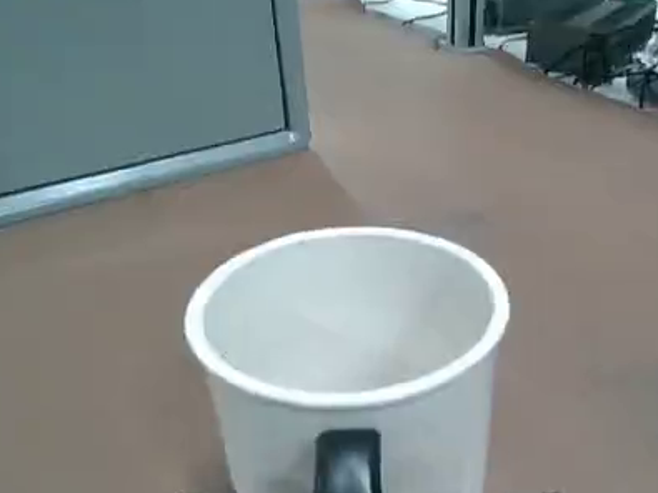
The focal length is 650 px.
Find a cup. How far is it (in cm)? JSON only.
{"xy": [342, 343], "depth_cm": 24.7}
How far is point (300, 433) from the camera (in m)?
0.16
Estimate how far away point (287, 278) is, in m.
0.23
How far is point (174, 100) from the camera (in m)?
0.48
